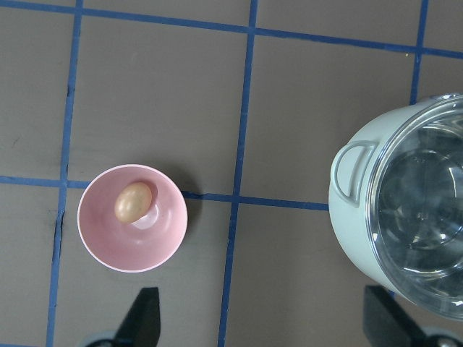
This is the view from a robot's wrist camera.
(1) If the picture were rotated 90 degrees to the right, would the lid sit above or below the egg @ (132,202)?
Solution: Below
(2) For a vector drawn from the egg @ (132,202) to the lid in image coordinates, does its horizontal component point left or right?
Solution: Right
